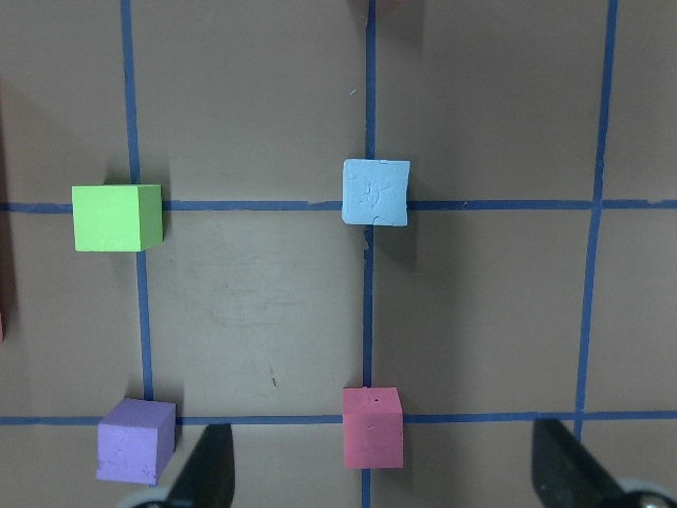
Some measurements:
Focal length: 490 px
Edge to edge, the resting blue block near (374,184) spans 57 mm.
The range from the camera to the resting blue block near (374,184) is 450 mm.
